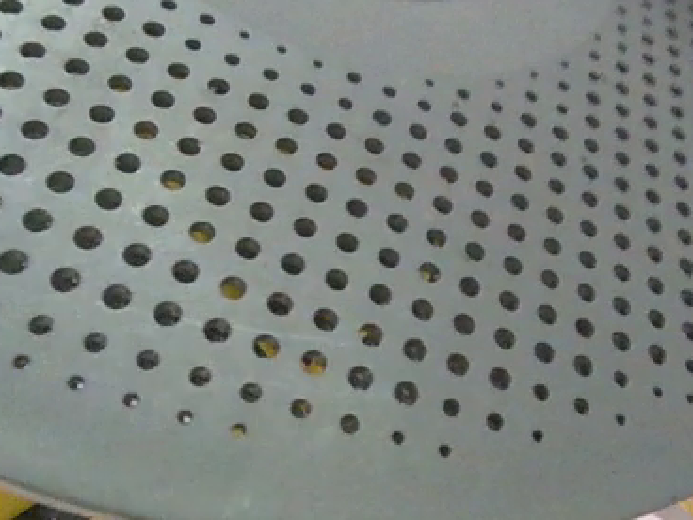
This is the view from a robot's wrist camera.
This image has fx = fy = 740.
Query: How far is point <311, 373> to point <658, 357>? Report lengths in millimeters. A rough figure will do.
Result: 40 mm
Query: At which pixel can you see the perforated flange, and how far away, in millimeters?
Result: <356, 251>, 74 mm
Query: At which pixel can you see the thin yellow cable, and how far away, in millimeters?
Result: no thin yellow cable in view
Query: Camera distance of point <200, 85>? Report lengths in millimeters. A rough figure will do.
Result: 78 mm
